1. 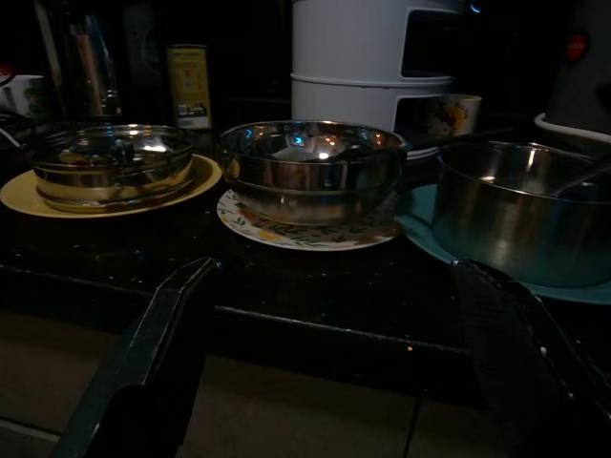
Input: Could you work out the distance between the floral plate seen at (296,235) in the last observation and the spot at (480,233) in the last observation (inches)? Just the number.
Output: 5.7
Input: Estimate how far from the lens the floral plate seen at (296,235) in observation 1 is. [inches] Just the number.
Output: 13.3
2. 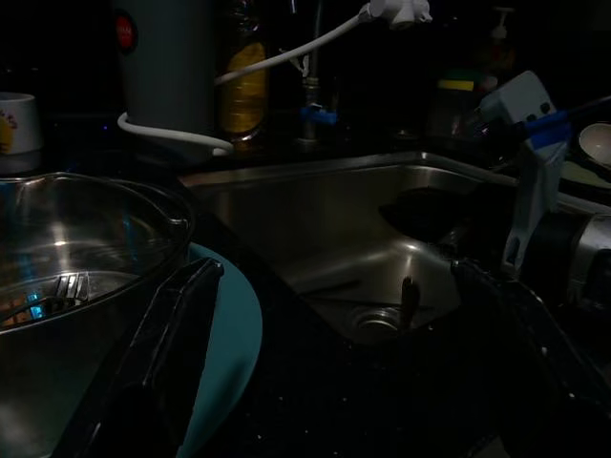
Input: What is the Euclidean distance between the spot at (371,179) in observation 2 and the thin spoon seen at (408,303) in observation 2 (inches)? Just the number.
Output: 8.8
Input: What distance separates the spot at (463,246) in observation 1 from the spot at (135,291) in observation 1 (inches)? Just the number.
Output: 9.6
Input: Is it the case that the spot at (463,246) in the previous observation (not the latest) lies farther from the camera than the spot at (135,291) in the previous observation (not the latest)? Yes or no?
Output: yes
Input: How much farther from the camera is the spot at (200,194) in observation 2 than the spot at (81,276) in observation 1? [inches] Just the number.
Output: 9.7
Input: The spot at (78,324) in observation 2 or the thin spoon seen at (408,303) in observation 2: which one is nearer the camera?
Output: spot at (78,324) in observation 2
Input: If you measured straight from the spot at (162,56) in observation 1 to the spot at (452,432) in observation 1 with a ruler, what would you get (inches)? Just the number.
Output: 26.4
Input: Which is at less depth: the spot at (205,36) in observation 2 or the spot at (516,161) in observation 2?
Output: spot at (516,161) in observation 2
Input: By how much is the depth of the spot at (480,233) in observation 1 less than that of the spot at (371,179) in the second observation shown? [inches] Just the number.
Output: 16.1
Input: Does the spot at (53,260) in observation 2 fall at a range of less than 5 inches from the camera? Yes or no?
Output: no
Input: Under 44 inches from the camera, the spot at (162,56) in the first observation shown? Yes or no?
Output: yes
